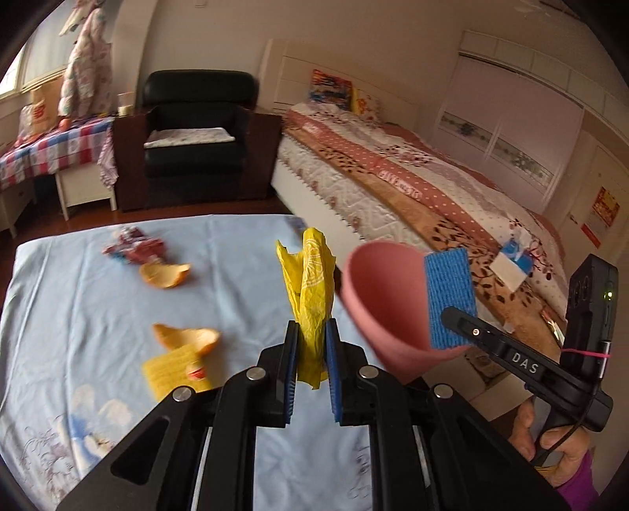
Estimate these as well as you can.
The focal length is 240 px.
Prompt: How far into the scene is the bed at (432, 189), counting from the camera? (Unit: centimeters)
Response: From where the picture was taken, the bed at (432, 189) is about 64.3 cm away.

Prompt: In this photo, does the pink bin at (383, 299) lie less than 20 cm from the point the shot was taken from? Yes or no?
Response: no

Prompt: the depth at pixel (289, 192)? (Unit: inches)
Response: The distance from the camera to pixel (289, 192) is 49.5 in.

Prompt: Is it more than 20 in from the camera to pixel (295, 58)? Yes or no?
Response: yes

